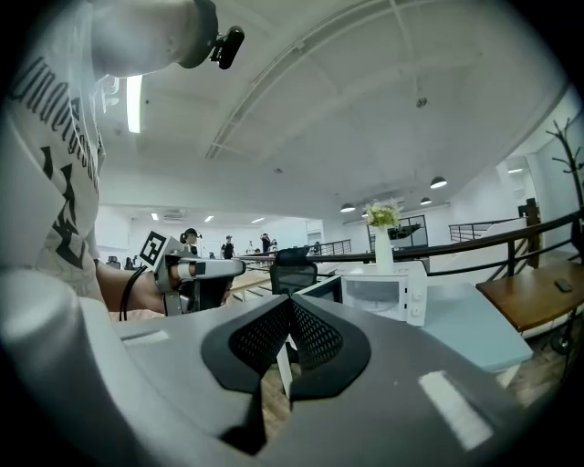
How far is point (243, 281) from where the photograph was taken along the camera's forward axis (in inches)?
69.84

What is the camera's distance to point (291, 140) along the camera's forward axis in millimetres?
2918

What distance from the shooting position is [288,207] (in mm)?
4351

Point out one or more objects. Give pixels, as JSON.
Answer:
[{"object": "microwave", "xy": [383, 292]}]

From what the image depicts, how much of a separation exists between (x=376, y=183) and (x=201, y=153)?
226.35 inches

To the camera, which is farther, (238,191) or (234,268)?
(238,191)

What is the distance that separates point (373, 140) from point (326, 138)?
1.244 meters

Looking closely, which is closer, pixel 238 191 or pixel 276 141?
pixel 276 141

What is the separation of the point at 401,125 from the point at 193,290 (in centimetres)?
416.8

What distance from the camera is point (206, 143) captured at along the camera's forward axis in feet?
7.603

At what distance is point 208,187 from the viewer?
292.5cm

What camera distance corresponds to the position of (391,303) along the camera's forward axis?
63.2 centimetres

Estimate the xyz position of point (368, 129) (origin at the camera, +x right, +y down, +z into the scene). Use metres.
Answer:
(1.728, -2.297, 2.536)

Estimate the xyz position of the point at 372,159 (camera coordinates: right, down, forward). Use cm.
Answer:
(235.6, -208.8, 349.4)

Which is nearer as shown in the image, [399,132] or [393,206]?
[393,206]

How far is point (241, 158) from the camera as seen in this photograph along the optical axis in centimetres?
328.0

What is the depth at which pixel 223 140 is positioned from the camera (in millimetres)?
2360

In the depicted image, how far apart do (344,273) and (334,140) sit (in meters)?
3.334
